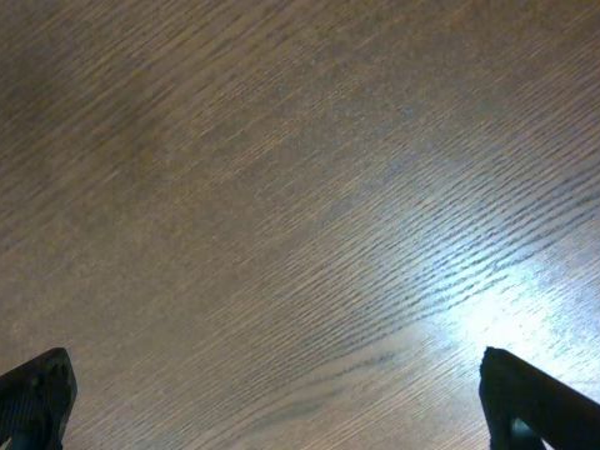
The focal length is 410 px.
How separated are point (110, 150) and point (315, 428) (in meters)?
0.189

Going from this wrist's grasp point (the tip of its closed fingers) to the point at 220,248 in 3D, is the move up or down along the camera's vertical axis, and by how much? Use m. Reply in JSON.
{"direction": "up", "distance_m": 0.023}

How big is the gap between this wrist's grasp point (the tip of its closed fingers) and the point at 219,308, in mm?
123

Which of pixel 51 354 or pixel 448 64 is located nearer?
pixel 51 354

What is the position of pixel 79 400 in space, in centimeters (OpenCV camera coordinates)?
(-12.0, 9.6, 21.1)

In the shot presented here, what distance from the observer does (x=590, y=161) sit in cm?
22.6

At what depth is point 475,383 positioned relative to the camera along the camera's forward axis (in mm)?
244

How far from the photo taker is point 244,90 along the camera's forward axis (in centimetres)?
19.2

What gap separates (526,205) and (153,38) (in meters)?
0.208

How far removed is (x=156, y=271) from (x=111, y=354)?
0.053 metres

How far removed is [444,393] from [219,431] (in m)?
0.132

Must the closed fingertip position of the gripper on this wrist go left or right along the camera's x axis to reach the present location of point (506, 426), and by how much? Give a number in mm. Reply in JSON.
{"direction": "right", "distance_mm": 50}

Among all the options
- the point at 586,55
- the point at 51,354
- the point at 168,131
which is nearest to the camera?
the point at 51,354

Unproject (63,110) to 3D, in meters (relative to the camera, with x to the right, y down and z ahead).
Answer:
(-0.112, -0.054, 0.182)

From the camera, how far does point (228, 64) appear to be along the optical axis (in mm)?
189

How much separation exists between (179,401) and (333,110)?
0.176 m

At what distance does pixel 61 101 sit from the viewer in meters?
0.181

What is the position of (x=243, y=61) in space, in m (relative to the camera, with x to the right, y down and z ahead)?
(-0.027, -0.077, 0.190)

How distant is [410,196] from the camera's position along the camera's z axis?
21.5cm

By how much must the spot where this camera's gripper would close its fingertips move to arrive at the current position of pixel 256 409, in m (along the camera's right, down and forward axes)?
(-0.017, 0.070, 0.133)

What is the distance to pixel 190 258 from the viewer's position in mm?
205

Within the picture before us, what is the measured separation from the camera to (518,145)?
0.218 m

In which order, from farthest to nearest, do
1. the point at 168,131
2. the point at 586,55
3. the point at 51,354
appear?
1. the point at 586,55
2. the point at 168,131
3. the point at 51,354

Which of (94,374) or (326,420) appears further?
(326,420)

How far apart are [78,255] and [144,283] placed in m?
0.036

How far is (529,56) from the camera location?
0.209 meters

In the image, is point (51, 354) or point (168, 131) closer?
point (51, 354)
